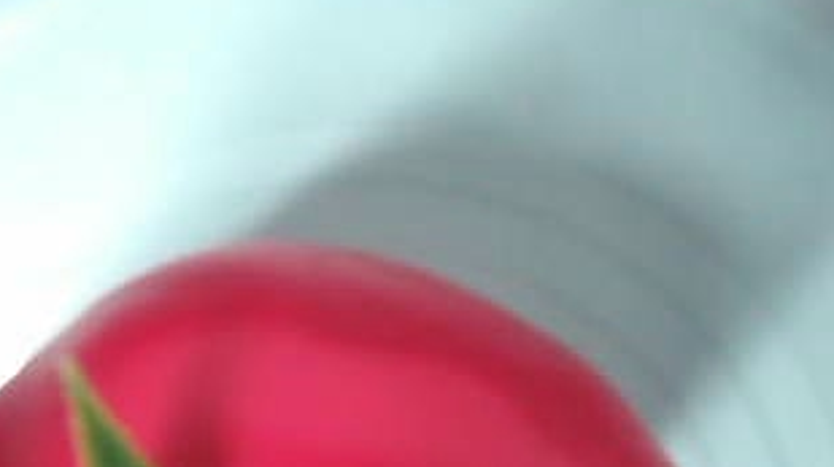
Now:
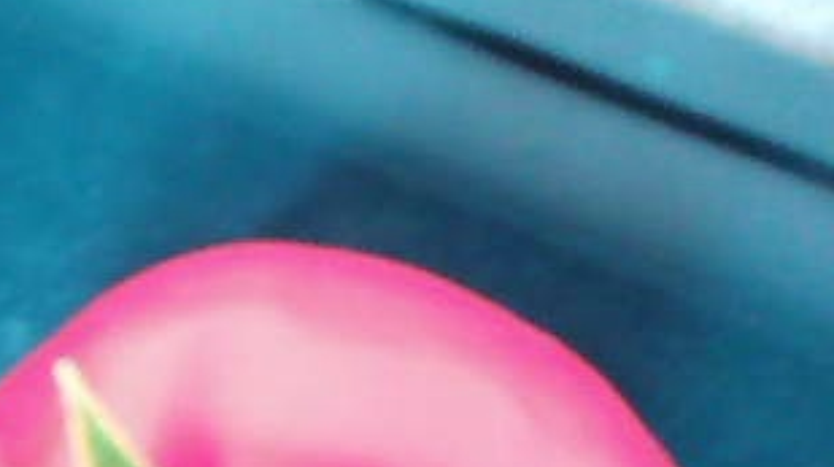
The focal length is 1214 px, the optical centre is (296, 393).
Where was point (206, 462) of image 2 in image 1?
moved
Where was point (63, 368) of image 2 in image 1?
moved
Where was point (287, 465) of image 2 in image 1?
moved
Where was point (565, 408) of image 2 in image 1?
moved
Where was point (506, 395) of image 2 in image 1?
moved
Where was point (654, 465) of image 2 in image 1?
moved
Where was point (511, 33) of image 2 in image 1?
out of view
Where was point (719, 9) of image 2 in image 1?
out of view
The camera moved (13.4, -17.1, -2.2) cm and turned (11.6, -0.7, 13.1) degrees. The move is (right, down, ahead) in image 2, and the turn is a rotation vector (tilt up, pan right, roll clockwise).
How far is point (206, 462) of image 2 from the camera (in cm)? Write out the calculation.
Match in image 1: it moved, so can't triangulate
Depth by eye ≈ 7.3 cm
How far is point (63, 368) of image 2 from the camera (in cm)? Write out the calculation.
Match in image 1: it moved, so can't triangulate
Depth by eye ≈ 7.9 cm
